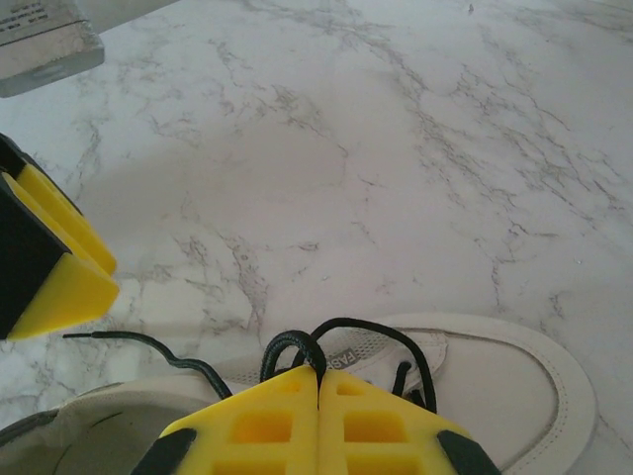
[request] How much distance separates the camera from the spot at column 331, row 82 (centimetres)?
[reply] About 37.8 cm.
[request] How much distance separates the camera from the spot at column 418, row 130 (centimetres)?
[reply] About 32.3 cm.
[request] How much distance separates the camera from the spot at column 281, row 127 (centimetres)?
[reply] About 34.5 cm.
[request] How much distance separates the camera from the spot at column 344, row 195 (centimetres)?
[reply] About 28.8 cm.
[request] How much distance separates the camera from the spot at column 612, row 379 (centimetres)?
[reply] About 19.4 cm.
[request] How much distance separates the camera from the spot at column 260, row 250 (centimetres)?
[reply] About 26.6 cm.
